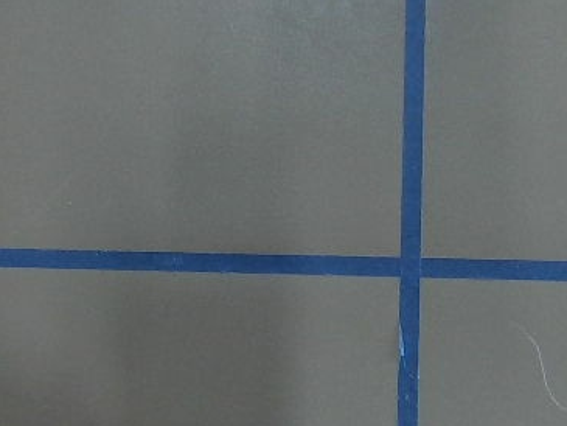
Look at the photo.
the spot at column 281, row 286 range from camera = 366 millimetres
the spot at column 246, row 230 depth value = 371 millimetres
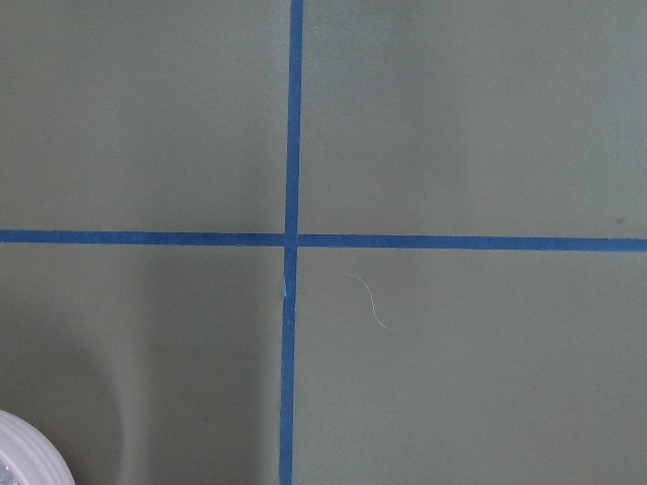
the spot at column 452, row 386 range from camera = 362 millimetres
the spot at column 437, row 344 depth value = 364 millimetres
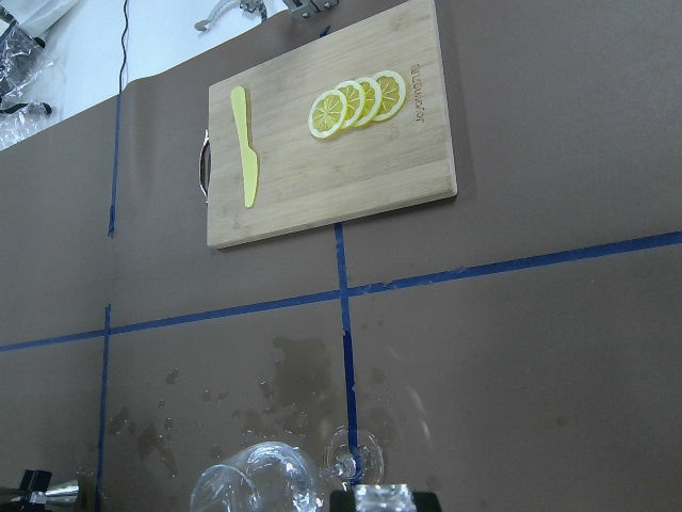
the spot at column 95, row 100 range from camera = 1044 millimetres
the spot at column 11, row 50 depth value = 1137 millimetres
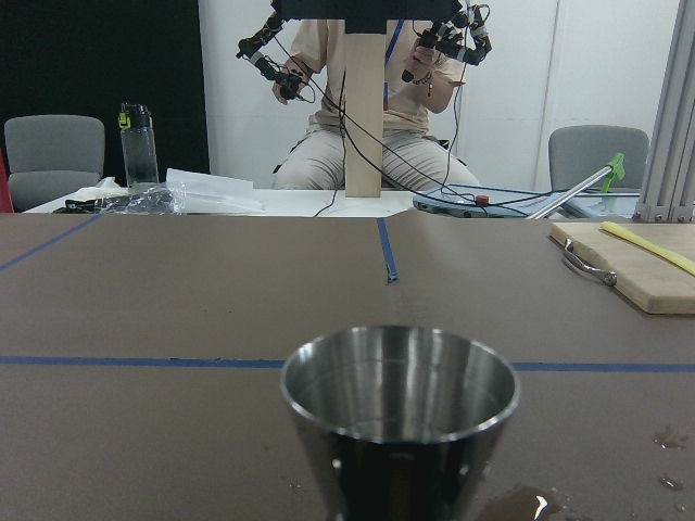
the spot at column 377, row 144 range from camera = 1284 millimetres
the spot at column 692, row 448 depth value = 271 millimetres
